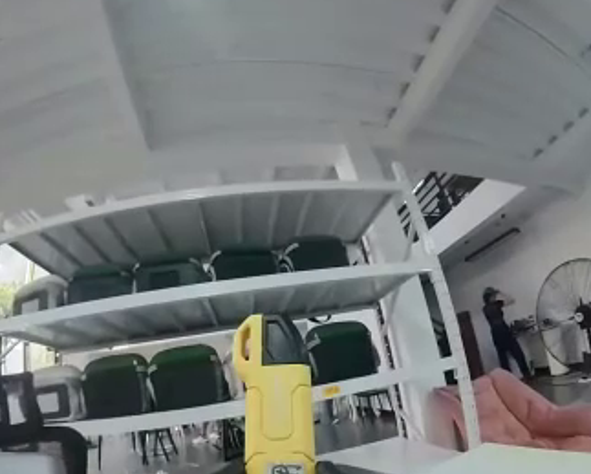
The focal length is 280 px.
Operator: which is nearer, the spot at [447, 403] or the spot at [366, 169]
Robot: The closer one is the spot at [447, 403].
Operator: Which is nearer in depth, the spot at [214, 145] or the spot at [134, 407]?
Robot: The nearer one is the spot at [134, 407].
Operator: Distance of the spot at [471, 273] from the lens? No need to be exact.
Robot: Somewhere near 17 ft.
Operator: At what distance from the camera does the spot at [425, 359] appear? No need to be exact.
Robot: 5 ft from the camera.
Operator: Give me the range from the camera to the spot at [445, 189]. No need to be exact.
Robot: About 17 ft from the camera.
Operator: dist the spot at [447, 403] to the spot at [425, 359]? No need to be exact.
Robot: They're about 1 ft apart.
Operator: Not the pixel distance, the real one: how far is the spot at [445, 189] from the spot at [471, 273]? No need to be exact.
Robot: That's roughly 6 ft.
